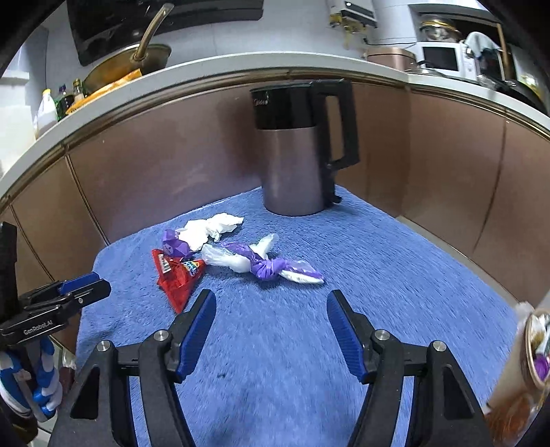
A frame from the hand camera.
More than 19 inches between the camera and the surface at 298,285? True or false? false
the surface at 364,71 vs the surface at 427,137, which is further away the surface at 427,137
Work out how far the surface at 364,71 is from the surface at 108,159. 30.2 inches
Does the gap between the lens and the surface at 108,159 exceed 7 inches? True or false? true
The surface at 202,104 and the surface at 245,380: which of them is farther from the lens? the surface at 202,104
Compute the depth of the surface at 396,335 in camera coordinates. 7.0 inches
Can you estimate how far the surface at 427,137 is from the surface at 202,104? 33.6 inches
